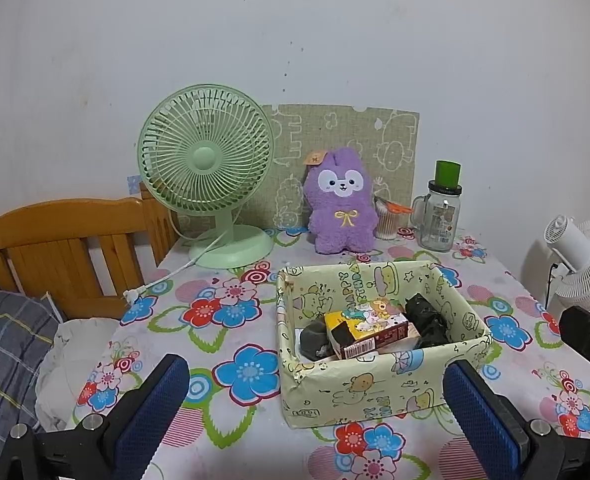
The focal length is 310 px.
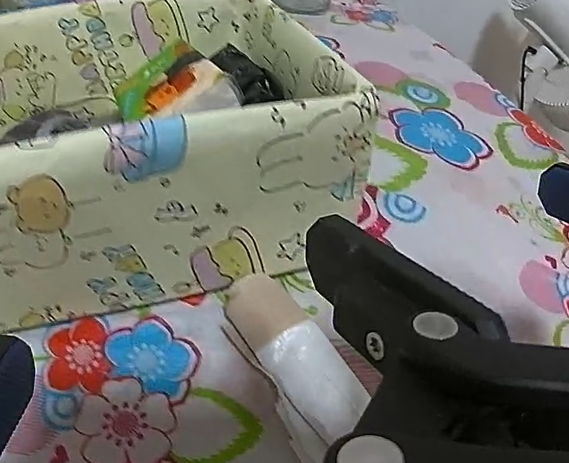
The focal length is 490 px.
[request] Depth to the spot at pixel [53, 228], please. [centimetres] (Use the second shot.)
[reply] 15.8 centimetres
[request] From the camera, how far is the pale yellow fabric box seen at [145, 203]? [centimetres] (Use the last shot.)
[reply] 16.9 centimetres
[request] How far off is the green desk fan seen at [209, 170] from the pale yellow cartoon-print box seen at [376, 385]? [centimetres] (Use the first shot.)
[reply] 36.5 centimetres
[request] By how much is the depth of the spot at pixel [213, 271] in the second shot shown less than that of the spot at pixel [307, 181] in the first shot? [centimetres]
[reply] 40.1 centimetres
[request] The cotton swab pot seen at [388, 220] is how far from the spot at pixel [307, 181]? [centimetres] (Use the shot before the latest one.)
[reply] 19.1 centimetres
